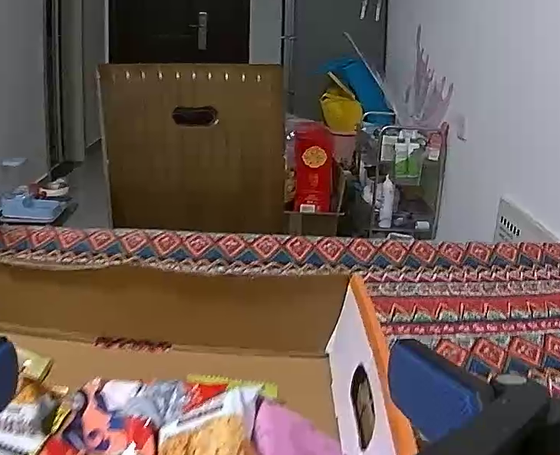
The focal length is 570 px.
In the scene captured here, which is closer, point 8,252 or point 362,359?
point 362,359

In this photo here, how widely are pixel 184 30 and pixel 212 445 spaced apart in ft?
15.219

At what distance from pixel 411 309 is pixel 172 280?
0.224 meters

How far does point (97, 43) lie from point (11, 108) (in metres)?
1.690

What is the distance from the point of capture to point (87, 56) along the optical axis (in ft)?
13.101

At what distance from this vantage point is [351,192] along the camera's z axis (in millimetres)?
2156

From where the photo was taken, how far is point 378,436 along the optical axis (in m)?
0.268

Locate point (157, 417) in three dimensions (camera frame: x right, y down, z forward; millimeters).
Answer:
(-63, 102, 287)

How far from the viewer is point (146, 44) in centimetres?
450.0

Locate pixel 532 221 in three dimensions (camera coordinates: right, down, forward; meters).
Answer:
(0.627, -0.011, 1.314)

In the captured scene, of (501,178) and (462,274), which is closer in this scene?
(462,274)

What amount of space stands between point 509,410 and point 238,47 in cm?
474.0

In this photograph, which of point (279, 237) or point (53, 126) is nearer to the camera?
point (279, 237)

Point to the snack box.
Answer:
(143,308)

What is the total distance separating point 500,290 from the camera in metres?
0.551

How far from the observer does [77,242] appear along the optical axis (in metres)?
0.593

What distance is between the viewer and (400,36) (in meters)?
2.584

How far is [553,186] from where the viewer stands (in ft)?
4.072
